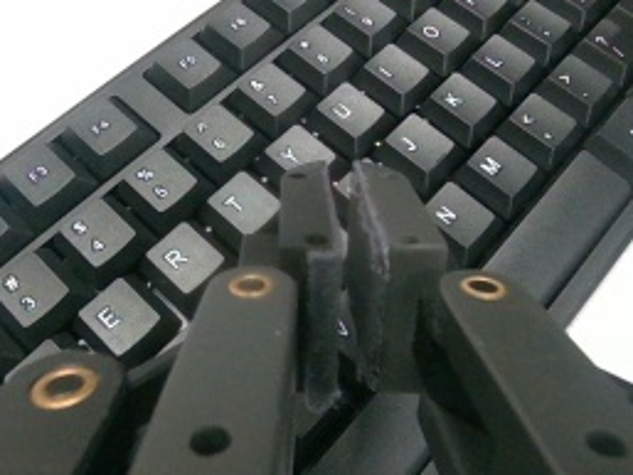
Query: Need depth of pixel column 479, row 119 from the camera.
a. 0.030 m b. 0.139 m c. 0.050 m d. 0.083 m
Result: b
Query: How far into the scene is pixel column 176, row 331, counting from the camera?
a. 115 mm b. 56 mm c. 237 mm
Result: a
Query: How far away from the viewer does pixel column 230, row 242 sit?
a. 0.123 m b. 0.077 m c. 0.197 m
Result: a
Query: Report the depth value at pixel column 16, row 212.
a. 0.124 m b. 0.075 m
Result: a
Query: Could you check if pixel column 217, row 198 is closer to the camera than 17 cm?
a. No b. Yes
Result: b
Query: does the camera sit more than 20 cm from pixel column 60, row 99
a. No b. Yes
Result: a
